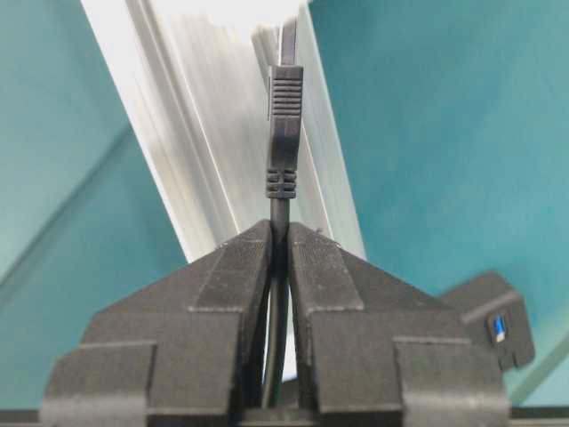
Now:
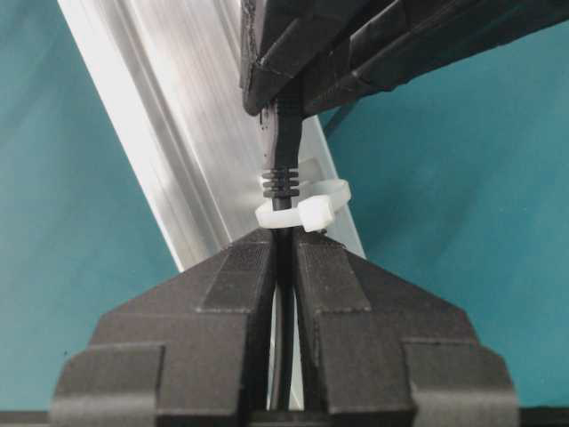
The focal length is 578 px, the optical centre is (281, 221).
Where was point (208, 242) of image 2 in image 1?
[148, 51]
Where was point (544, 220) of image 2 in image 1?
[522, 73]
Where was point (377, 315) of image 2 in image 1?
on the gripper
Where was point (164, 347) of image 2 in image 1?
on the gripper
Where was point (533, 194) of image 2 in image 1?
[515, 42]
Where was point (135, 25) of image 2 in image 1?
out of view
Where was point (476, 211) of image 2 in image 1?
[451, 55]
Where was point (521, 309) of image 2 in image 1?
[484, 169]
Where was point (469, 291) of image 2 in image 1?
[433, 144]
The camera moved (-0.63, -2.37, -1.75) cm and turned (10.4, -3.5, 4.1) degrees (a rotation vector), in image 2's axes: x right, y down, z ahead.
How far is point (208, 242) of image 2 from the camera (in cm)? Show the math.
In image 1: (148, 51)
Lens distortion: small
Corrected for the turn = (148, 51) rotated by (-10.4, 3.5, -4.1) degrees = (181, 170)
Shift in y = 170 − 242 = -72 px
Pixels from centre = 170 − 221 = -51 px
Depth = (focal length × move down − pixels from centre × move ahead) ÷ shift = (578 × (-2.37) − (-51) × (-1.75)) ÷ (-72) = (-1369.86 − 89.25) ÷ (-72) = -1459.11 ÷ (-72) = 20.3 cm
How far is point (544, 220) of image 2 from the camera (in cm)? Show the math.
In image 1: (522, 73)
Lens distortion: small
Corrected for the turn = (522, 73) rotated by (-10.4, 3.5, -4.1) degrees = (548, 161)
Shift in y = 161 − 220 = -59 px
Pixels from centre = 161 − 221 = -60 px
Depth = (focal length × move down − pixels from centre × move ahead) ÷ shift = (578 × (-2.37) − (-60) × (-1.75)) ÷ (-59) = (-1369.86 − 105) ÷ (-59) = -1474.86 ÷ (-59) = 25.0 cm
